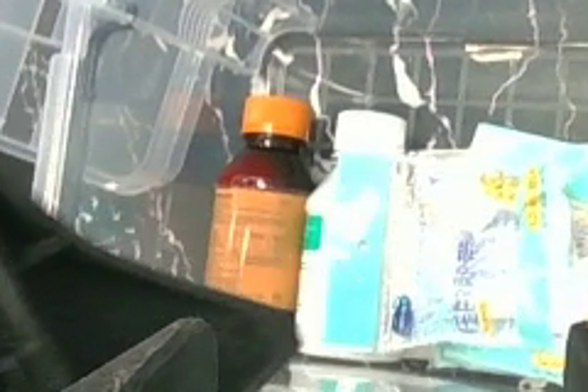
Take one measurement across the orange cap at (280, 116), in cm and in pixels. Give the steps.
Physical size ≈ 2.9 cm
Edges: (243, 112), (311, 121)
Size in the image = √((311 - 243)² + (121 - 112)²) = 69 px
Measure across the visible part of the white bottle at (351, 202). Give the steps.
Physical size ≈ 9.9 cm
Edges: (346, 356), (355, 111)
Size in the image = √((355 - 346)² + (356 - 111)²) = 245 px
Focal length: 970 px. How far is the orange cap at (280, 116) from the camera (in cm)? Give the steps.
Depth = focal length × physical size / size in the image = 970 × 2.9 / 69 = 40.8 cm
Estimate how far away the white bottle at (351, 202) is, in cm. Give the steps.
Depth = focal length × physical size / size in the image = 970 × 9.9 / 245 = 39.2 cm
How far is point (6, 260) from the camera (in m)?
0.192
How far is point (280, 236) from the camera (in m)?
0.396
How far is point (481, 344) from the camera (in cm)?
36.1
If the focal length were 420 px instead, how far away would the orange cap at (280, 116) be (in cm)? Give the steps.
Depth = focal length × physical size / size in the image = 420 × 2.9 / 69 = 17.7 cm
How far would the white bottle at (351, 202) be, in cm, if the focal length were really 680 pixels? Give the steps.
Depth = focal length × physical size / size in the image = 680 × 9.9 / 245 = 27.5 cm
